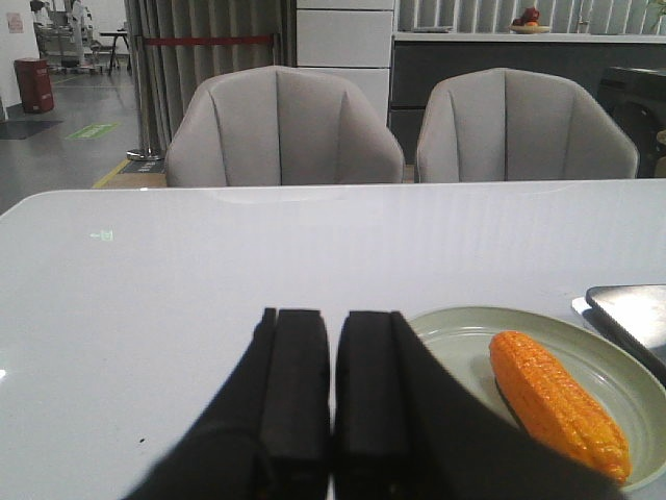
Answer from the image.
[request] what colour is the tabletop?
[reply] the tabletop is white.
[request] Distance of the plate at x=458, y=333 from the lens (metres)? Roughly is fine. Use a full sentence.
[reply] The distance from the camera to the plate at x=458, y=333 is 0.44 metres.
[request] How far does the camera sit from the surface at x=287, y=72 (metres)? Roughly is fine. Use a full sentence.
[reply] Measured from the camera, the surface at x=287, y=72 is 1.15 metres away.
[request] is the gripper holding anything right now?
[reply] no, there's nothing held between its black fingers.
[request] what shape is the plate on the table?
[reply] it's round.
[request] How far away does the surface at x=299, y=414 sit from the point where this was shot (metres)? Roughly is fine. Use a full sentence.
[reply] The surface at x=299, y=414 lies at roughly 0.08 metres from the camera.
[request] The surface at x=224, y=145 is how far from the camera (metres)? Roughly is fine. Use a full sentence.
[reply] Seen from the camera, the surface at x=224, y=145 lies at a depth of 1.08 metres.
